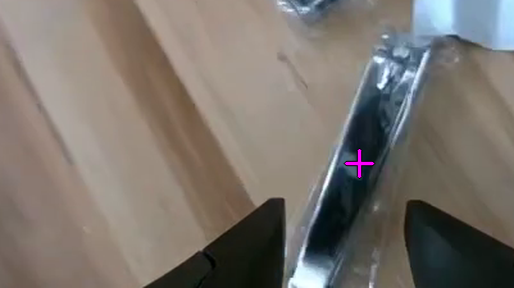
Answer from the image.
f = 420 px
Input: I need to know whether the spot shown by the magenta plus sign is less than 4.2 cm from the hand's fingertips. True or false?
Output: true
